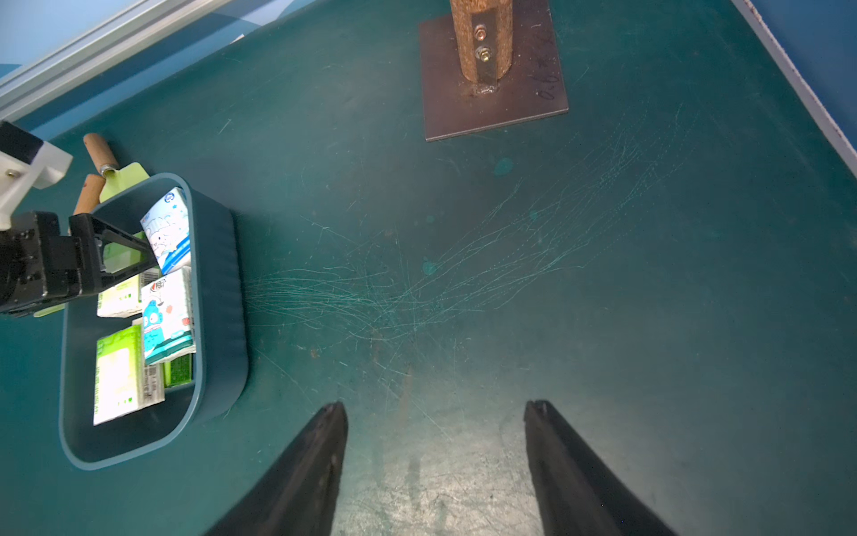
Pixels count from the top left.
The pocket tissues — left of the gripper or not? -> Yes
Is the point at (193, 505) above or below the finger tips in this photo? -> Below
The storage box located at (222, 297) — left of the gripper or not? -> Yes
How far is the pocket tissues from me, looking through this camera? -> 0.285 meters
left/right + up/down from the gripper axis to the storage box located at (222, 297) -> Left: 0.210 meters, then down: 0.085 meters
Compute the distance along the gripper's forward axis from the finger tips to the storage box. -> 0.189 meters
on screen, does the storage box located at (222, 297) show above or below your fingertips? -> Above
